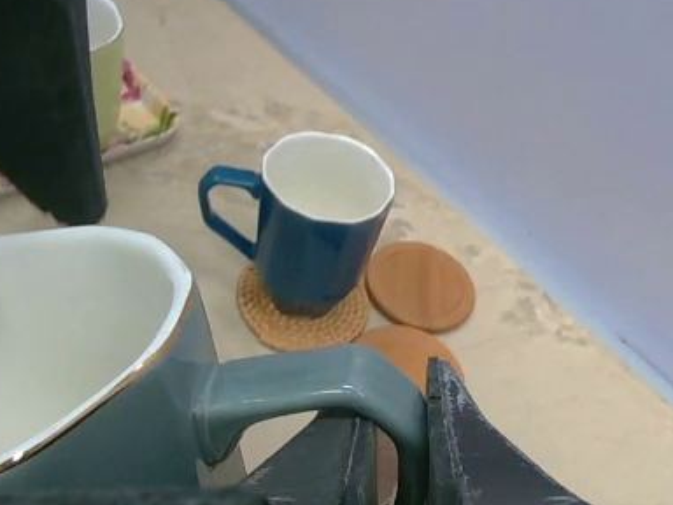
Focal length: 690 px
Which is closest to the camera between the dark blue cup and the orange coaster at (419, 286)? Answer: the dark blue cup
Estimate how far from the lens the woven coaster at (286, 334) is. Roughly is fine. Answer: 49cm
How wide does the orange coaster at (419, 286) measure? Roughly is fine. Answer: 9cm
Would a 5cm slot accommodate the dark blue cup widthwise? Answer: no
